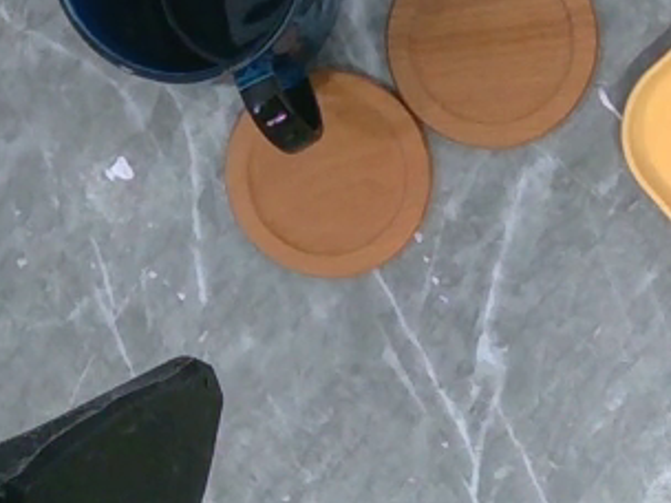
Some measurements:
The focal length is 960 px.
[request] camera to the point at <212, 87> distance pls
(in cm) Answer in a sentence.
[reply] The depth of the point at <212, 87> is 43.6 centimetres.
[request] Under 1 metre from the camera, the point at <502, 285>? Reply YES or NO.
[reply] YES.
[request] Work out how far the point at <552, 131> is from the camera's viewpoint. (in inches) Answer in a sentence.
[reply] Along the camera's viewing axis, the point at <552, 131> is 16.0 inches out.
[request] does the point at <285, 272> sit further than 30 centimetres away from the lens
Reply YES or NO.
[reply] YES.
